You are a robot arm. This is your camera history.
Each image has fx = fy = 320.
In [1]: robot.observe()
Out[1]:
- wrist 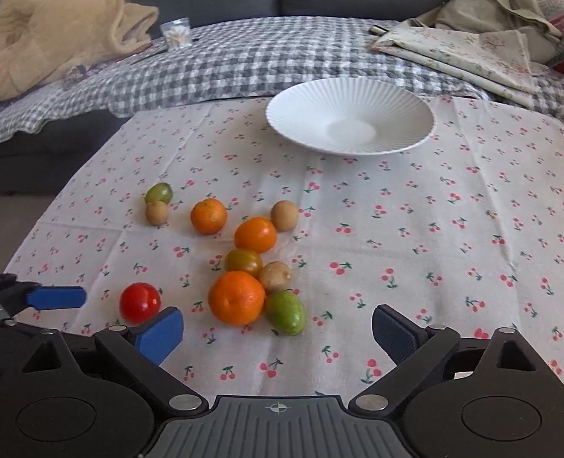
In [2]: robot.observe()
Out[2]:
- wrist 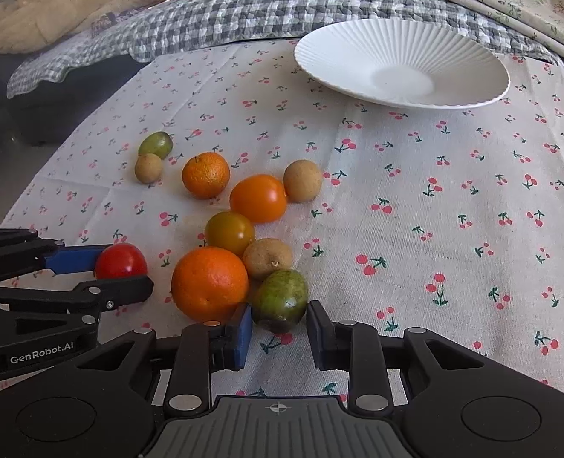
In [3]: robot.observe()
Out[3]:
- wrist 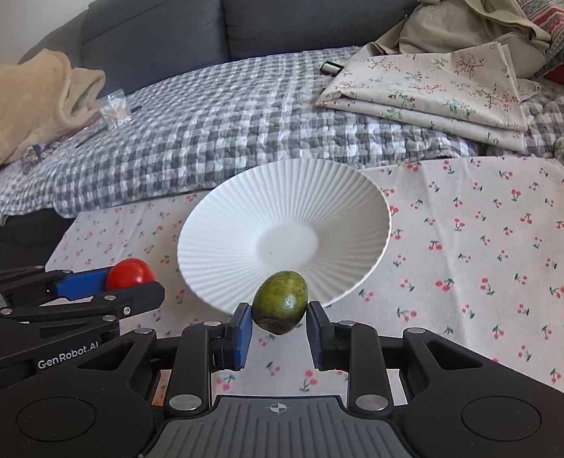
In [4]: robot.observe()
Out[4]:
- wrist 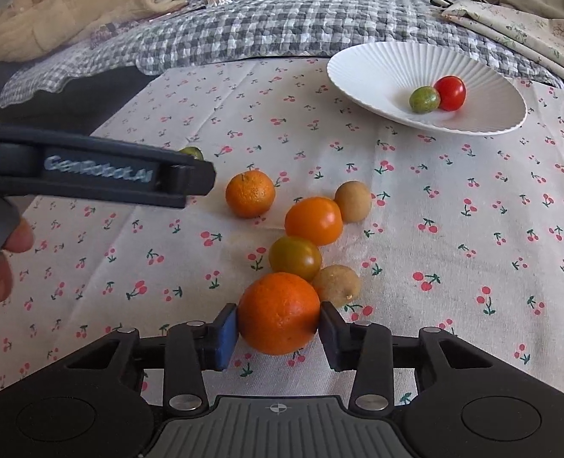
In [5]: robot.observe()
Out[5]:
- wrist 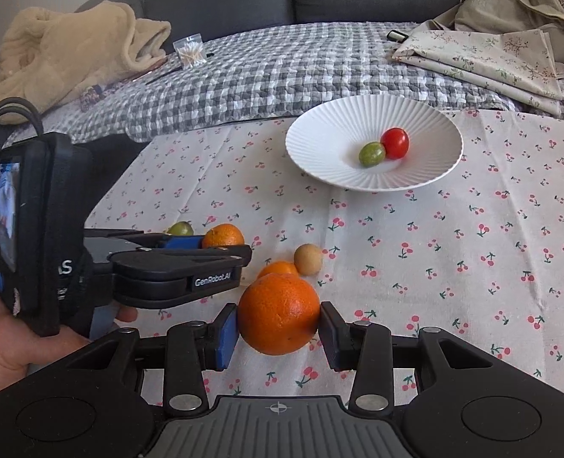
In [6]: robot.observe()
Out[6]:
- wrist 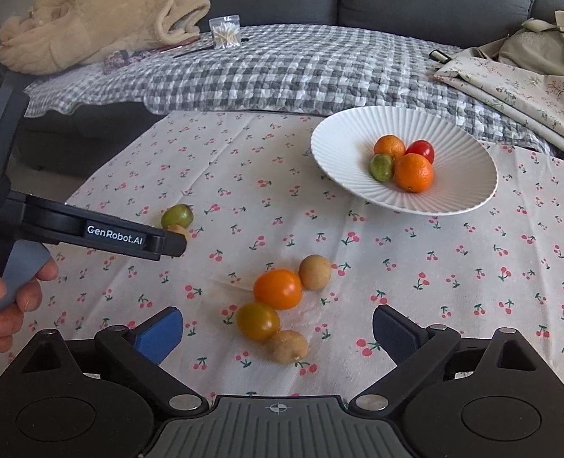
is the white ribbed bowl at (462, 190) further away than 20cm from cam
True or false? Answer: True.
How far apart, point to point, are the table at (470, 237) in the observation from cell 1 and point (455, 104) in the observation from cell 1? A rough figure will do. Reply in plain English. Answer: A string stretched from the table at (470, 237) in the observation from cell 1 to point (455, 104) in the observation from cell 1 would measure 26cm.
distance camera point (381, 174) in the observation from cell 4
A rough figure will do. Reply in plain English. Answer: Looking through the camera, point (381, 174) in the observation from cell 4 is about 25cm away.
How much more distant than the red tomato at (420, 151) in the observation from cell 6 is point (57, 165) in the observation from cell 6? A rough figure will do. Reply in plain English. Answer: Compared with the red tomato at (420, 151) in the observation from cell 6, point (57, 165) in the observation from cell 6 is farther from the lens by 71cm.
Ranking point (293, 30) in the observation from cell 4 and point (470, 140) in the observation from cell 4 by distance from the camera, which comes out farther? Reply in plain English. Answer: Out of point (293, 30) in the observation from cell 4 and point (470, 140) in the observation from cell 4, the one further from the camera is point (293, 30) in the observation from cell 4.
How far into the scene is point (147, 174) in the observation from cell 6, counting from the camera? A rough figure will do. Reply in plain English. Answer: Looking through the camera, point (147, 174) in the observation from cell 6 is about 41cm away.
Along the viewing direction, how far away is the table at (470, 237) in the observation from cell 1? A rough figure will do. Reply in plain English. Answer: The estimated depth of the table at (470, 237) in the observation from cell 1 from the camera is 26cm.
